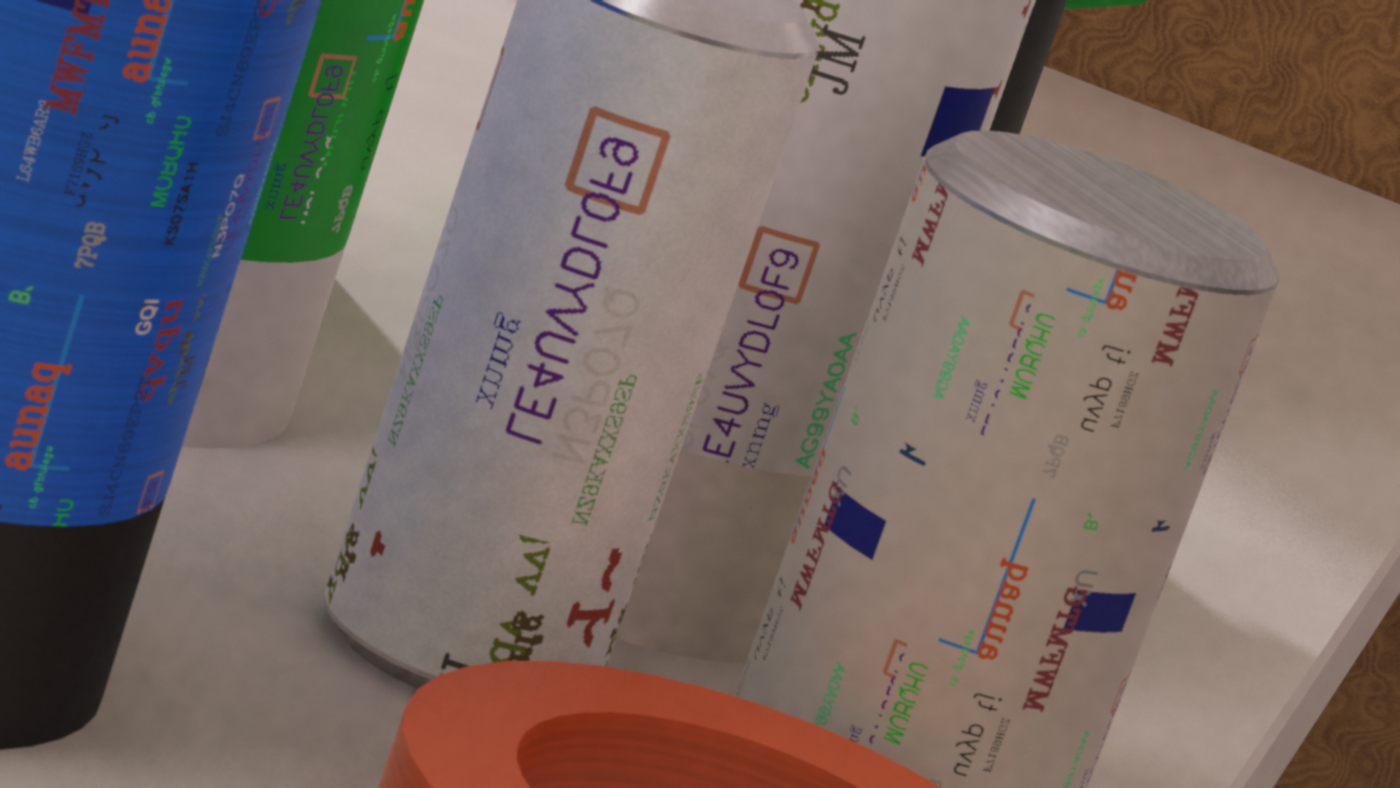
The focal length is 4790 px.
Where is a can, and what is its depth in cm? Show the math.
Pixel: (1011, 463)
Endpoints: (896, 761), (1123, 163)
Apparent span = √((1123 − 896)² + (761 − 163)²) = 640 px
True span ≈ 11.7 cm
Depth = focal length × true span ÷ apparent span = 4790 × 11.7 ÷ 640 = 87.6 cm
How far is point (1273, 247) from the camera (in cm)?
143.2
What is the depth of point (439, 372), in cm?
84.4
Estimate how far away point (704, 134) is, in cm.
82.5
